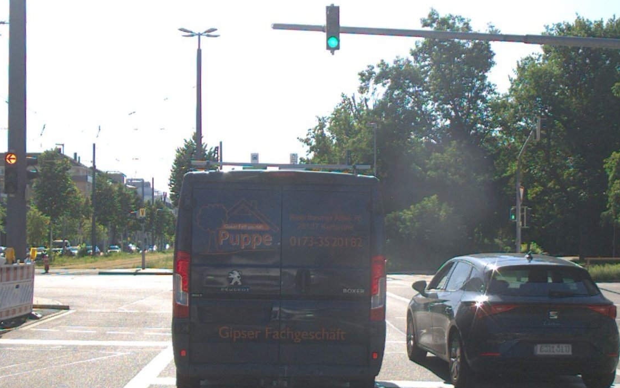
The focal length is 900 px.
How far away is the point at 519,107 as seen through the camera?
70963mm

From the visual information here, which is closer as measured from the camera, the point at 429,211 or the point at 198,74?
the point at 198,74

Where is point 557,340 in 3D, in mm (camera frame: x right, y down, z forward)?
(2499, 1411, 9044)

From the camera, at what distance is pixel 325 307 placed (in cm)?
820

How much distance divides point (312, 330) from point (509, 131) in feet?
209

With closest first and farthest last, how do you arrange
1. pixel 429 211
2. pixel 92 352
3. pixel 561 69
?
pixel 92 352, pixel 429 211, pixel 561 69

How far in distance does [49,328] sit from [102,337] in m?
1.78

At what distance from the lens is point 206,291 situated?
8.13 meters

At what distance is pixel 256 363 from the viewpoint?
321 inches

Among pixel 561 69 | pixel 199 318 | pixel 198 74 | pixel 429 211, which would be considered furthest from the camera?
pixel 561 69

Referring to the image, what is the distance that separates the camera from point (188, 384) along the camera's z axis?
8.71 m

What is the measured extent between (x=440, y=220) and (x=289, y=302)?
44958 millimetres

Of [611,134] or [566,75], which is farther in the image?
[566,75]

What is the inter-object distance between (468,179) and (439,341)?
53960 millimetres

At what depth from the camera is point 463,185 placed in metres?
56.0

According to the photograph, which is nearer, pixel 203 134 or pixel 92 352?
pixel 92 352

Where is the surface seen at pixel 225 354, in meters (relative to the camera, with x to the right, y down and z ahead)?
(-0.76, 1.38, 8.08)

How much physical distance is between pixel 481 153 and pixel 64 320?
49373mm

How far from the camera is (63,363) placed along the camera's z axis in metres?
11.3

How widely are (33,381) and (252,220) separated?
3.45 meters

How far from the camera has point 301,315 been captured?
26.9 feet

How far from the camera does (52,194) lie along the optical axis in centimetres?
6317

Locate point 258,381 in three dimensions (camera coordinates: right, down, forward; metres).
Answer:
(-0.50, 1.71, 8.53)
